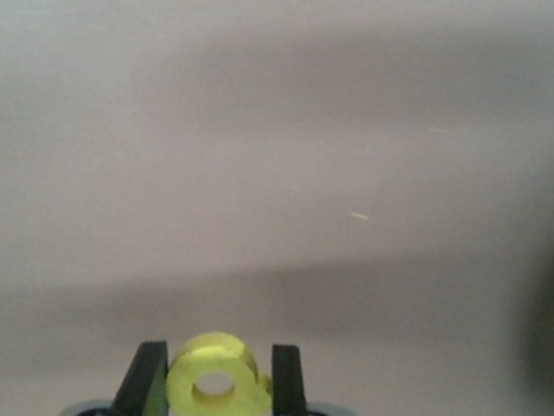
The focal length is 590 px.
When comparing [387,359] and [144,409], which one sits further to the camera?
[387,359]

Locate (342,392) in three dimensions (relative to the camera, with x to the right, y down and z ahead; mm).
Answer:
(25, 71, 235)

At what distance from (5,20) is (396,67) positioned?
13.0 centimetres

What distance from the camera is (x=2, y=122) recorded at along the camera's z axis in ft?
0.647

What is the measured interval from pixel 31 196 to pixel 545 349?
0.654 ft

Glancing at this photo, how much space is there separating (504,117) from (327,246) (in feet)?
0.248

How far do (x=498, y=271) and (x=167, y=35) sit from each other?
0.473 ft

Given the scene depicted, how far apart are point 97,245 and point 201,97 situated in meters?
0.066

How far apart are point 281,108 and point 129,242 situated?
7.3 centimetres

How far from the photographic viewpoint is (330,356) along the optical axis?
22.9 centimetres

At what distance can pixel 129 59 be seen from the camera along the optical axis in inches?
7.52

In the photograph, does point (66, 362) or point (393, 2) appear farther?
point (66, 362)

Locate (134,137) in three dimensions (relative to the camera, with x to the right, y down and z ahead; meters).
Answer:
(-0.049, -0.024, 0.200)

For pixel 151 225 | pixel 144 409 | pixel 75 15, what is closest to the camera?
pixel 144 409

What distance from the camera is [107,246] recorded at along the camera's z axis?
8.38 inches

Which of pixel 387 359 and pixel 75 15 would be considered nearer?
pixel 75 15

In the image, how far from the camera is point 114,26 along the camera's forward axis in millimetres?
187

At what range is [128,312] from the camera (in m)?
0.222

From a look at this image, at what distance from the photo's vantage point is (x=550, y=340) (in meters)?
0.228

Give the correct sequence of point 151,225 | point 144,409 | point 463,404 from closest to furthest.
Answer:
point 144,409 → point 151,225 → point 463,404

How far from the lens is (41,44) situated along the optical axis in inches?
7.44

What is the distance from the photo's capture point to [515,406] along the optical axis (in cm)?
23.7

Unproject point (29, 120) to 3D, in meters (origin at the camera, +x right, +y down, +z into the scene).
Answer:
(-0.085, -0.030, 0.197)
